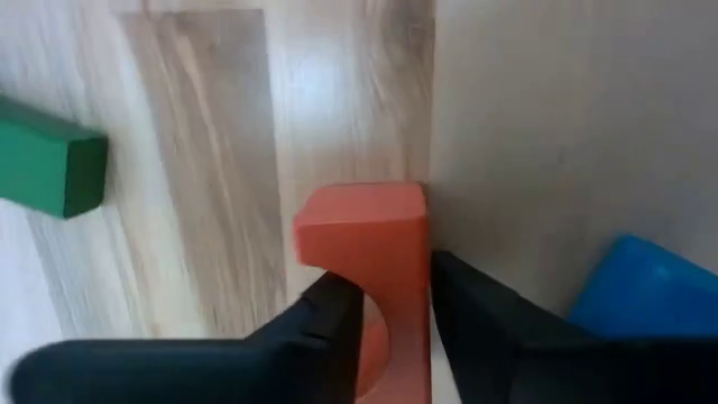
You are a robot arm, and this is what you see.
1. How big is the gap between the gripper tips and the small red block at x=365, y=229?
about 4.0 centimeters
